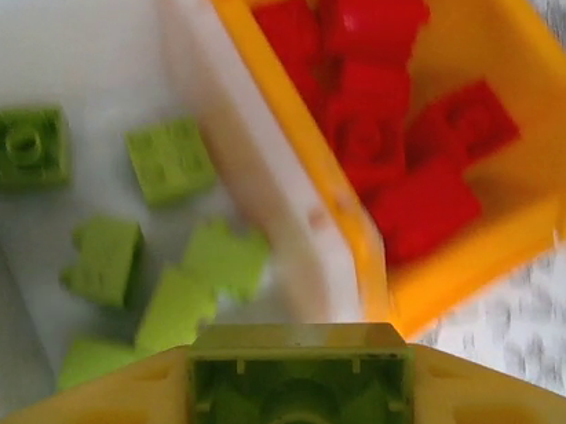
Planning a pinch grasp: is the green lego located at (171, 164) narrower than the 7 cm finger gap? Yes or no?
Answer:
Yes.
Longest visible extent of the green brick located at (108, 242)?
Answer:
3.2 cm.
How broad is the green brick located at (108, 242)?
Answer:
2.2 cm.
